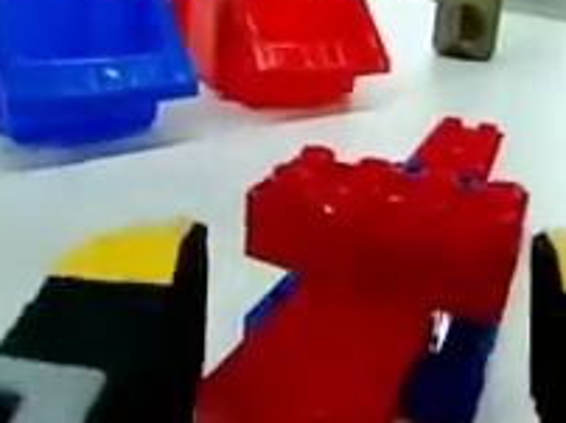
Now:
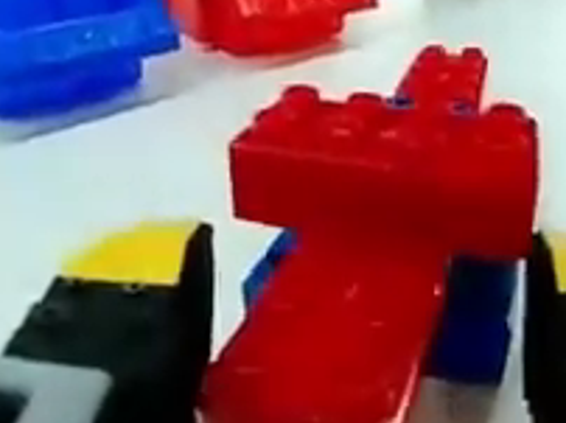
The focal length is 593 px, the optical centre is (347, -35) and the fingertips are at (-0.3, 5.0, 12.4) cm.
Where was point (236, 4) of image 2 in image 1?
[253, 56]
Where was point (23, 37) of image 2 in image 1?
[48, 68]
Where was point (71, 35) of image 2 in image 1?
[94, 71]
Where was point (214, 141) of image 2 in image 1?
[231, 190]
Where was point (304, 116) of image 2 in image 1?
[318, 174]
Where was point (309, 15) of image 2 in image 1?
[323, 73]
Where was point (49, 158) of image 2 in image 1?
[64, 189]
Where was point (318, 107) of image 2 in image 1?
[331, 167]
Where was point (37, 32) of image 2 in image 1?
[62, 64]
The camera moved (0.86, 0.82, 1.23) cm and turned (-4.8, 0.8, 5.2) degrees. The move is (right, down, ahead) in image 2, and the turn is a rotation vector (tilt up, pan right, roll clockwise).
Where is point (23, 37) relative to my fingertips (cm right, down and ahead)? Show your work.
Match in image 1: (48, 68)
Lens distortion: too large to triangulate
Depth ≈ 24.9 cm
Right of the camera ≈ -15.3 cm
Down from the camera ≈ 3.4 cm
From the fingertips = (right, down, depth) − fingertips = (-15.3, 3.4, 24.9) − (-0.3, 5.0, 12.4) = (-15.0, -1.6, 12.5) cm
Would the fingertips close on that exact spot? no
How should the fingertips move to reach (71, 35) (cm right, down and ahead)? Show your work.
Match in image 1: (94, 71)
Lens distortion: too large to triangulate
Depth ≈ 26.7 cm
Right of the camera ≈ -13.5 cm
Down from the camera ≈ 3.4 cm
From the fingertips = (right, down, depth) − fingertips = (-13.5, 3.4, 26.7) − (-0.3, 5.0, 12.4) = (-13.2, -1.6, 14.3) cm
Would the fingertips close on that exact spot? no
